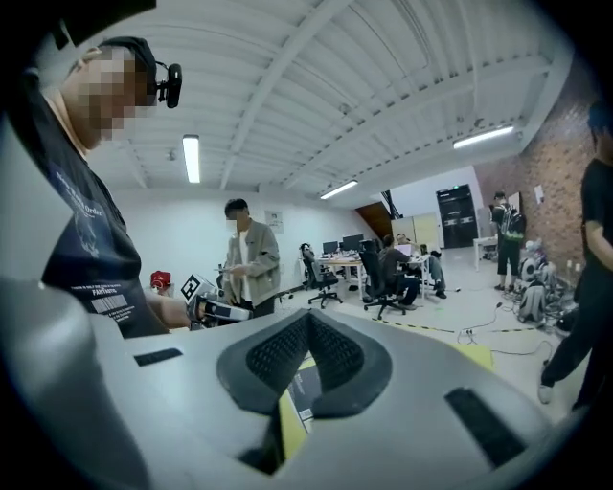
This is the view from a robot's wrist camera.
The range from the camera to point (x=420, y=302) is 1.90 m.
The estimated depth of point (x=212, y=196) from the camera is 2.92 m.
Seen from the camera, of point (x=413, y=237) and point (x=330, y=179) the further one is point (x=413, y=237).
Depth-wise, of point (x=320, y=235) and point (x=179, y=248), the nearer is point (x=179, y=248).
